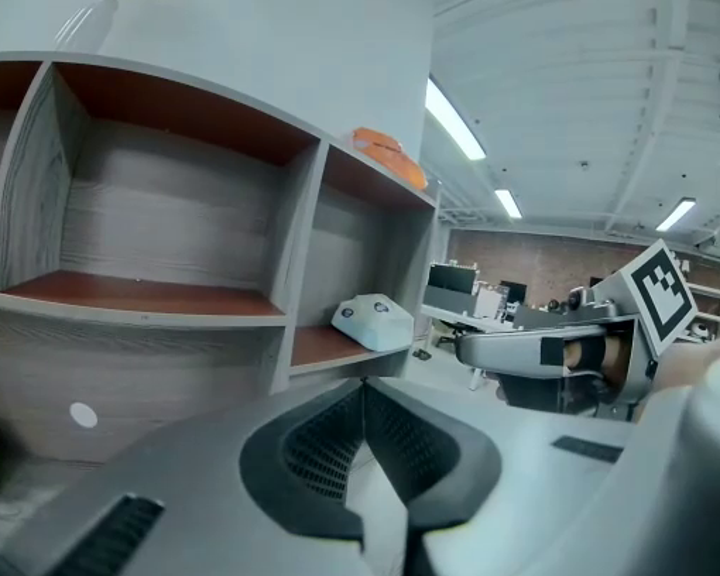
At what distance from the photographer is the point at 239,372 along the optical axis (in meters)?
0.33

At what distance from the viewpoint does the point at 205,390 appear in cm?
29.9

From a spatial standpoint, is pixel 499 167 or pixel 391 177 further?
pixel 499 167

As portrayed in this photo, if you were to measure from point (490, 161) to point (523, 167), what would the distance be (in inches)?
20.00

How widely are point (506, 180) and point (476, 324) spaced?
2613 mm

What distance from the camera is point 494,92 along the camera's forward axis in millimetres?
1346

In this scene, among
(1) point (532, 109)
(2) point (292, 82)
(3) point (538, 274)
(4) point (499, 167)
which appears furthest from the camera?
(3) point (538, 274)

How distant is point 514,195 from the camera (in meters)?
3.32

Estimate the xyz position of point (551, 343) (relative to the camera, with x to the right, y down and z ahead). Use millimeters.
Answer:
(123, 39, 109)

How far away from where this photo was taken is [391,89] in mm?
408

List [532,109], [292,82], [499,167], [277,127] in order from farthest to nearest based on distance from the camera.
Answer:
[499,167]
[532,109]
[292,82]
[277,127]

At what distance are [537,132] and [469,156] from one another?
3.107 ft

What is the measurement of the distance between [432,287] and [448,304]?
1.028ft

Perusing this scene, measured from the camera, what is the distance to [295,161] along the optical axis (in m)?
0.25

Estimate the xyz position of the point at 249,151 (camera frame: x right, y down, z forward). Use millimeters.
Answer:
(-160, -191, 249)

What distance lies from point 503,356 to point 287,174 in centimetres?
32.5

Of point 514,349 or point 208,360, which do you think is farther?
point 208,360

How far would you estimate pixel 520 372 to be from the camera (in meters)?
0.12

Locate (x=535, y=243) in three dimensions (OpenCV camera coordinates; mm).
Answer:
(4143, -978, 4082)

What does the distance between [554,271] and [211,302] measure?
5853 mm

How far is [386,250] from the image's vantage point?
467 mm

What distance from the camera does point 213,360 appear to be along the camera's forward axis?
30.2 cm

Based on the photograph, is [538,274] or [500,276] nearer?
[538,274]
